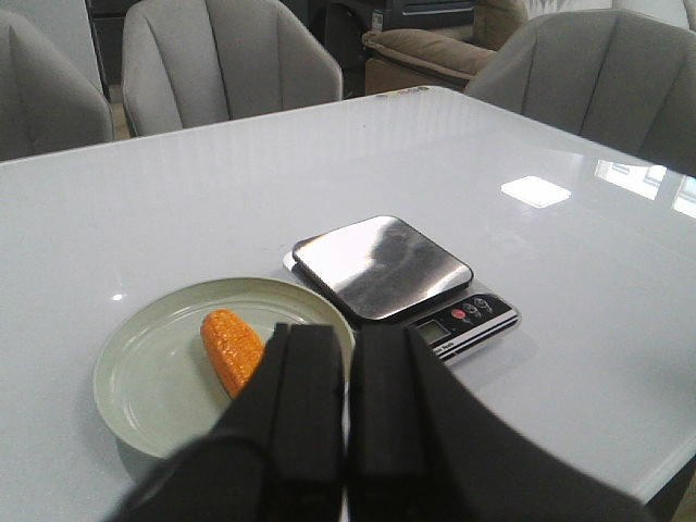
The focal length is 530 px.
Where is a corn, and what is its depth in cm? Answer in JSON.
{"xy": [233, 345], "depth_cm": 40.2}
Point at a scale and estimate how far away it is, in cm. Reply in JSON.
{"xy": [375, 266], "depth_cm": 50.5}
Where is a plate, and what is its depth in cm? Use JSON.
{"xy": [160, 396], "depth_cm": 40.1}
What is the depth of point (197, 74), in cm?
116.3
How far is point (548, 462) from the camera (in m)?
0.067
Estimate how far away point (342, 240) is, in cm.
54.2
